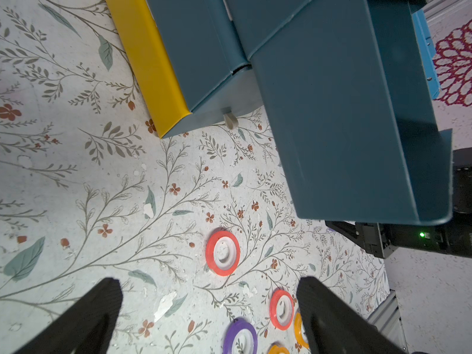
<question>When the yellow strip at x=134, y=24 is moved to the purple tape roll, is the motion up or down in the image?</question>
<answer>down</answer>
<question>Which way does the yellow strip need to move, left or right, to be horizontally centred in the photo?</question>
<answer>right</answer>
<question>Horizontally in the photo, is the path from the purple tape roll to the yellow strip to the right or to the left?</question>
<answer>left</answer>
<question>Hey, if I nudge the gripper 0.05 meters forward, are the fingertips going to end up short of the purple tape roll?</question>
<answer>yep</answer>
